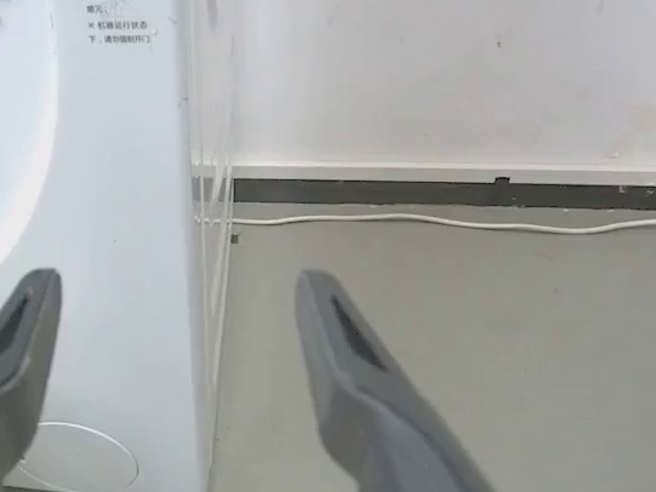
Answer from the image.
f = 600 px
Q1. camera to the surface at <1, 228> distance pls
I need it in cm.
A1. 33.4

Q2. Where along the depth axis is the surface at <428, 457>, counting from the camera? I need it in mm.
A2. 77

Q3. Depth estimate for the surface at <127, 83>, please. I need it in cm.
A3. 27.5

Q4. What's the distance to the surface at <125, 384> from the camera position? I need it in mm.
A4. 410

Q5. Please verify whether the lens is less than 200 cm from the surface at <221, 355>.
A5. yes

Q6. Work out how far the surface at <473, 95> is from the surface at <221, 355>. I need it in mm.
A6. 494

